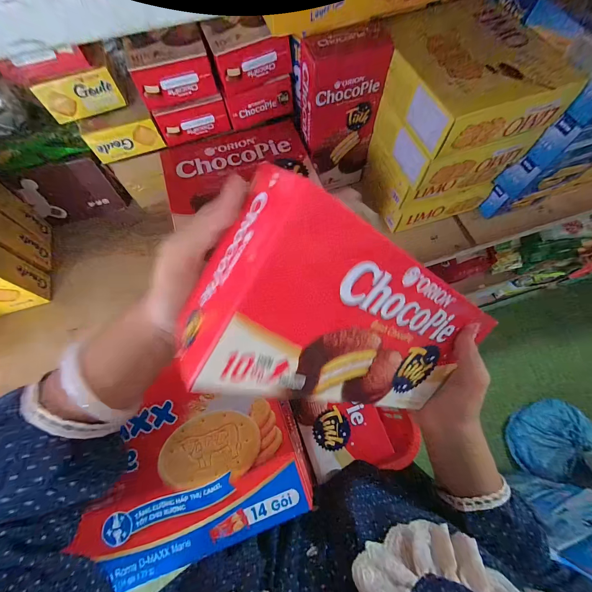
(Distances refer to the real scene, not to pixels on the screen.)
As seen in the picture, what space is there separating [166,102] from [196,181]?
0.12 metres

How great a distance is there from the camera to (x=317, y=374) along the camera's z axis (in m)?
0.18

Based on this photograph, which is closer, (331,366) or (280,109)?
(331,366)

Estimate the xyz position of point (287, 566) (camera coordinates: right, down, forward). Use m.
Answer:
(-0.007, 0.225, 0.229)

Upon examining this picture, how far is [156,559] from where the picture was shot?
25.9cm

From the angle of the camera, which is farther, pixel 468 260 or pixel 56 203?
pixel 468 260

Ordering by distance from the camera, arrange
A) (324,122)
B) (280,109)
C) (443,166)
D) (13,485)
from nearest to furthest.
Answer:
(13,485) < (443,166) < (324,122) < (280,109)

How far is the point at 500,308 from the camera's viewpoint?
1875 mm

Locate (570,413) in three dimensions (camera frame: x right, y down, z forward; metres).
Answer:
(1.267, 0.545, 1.273)

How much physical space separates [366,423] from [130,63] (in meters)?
0.62

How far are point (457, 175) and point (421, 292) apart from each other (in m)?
0.35

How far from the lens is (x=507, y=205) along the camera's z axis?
0.51 m

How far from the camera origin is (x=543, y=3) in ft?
1.21

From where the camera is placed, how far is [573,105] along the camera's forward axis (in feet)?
1.17

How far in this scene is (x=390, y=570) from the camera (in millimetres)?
193

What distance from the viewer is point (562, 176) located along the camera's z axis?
46.4 centimetres

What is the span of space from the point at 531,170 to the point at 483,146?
0.435 ft

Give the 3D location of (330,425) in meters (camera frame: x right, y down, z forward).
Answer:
(0.050, 0.186, 0.394)

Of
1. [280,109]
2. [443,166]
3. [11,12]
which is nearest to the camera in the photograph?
[11,12]

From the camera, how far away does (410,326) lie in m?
0.20

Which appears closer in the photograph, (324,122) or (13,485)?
(13,485)

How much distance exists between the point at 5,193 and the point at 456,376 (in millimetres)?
728

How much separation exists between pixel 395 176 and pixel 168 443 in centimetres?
49.7
